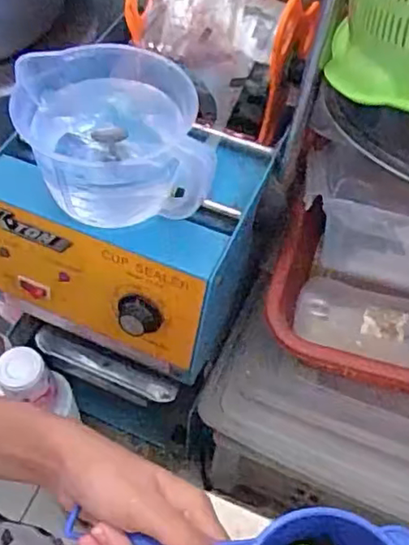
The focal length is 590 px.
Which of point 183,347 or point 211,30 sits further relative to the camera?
point 211,30

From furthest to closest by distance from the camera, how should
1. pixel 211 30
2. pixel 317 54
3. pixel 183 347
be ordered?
pixel 211 30 > pixel 183 347 > pixel 317 54

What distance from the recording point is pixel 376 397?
51.4cm

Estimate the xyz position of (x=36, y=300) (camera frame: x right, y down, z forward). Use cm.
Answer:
(-14.2, 2.4, 49.3)

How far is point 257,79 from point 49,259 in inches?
9.59

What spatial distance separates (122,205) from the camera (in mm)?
429

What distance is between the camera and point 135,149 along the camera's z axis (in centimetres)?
42.7

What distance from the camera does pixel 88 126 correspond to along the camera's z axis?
433 mm

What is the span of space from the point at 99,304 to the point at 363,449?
25.3cm

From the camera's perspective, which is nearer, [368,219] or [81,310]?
[368,219]

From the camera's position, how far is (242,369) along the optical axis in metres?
0.540

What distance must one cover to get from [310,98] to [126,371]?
315 mm

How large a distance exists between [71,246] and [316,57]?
22.4cm

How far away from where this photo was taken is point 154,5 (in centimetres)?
54.2

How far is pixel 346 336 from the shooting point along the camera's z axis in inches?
18.74

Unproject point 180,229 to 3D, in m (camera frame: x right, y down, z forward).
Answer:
(-0.018, -0.032, 0.436)

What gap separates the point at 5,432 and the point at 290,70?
399 mm

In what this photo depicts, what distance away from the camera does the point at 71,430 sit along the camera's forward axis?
33.2 cm

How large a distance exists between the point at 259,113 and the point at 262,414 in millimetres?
272

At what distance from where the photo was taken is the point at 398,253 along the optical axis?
0.445 m

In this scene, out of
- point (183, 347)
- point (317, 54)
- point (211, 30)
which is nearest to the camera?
point (317, 54)

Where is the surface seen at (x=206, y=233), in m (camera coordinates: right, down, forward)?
(0.001, -0.029, 0.439)

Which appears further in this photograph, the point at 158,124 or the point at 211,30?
the point at 211,30
